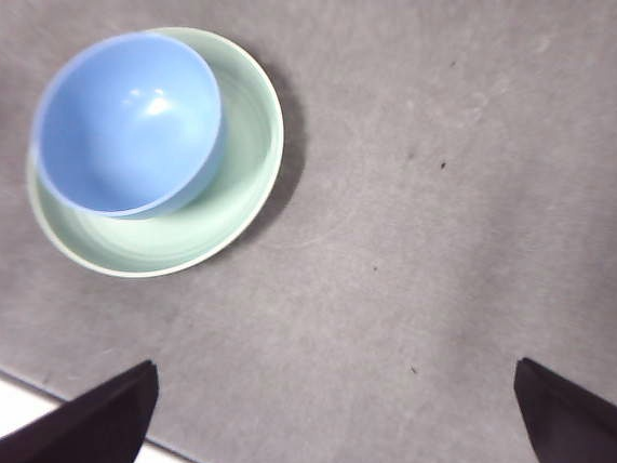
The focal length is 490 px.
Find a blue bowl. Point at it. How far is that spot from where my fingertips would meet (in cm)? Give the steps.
Where the fingertips would meet: pixel (340, 375), depth: about 12.3 cm
Blue bowl: pixel (126, 132), depth: about 38.2 cm
Forward = object depth - fingertip depth = 38.2 - 12.3 = 25.9 cm
Right of the fingertips: about -16.4 cm
Down from the fingertips: about -12.8 cm
Straight-line distance = sqrt(forward^2 + right^2 + down^2) = sqrt(25.9^2 + (-16.4)^2 + (-12.8)^2) = 33.2 cm
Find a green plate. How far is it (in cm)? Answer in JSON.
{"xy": [158, 246], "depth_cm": 36.6}
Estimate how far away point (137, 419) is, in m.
0.112
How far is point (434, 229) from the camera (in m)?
0.345
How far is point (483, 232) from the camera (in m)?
0.341
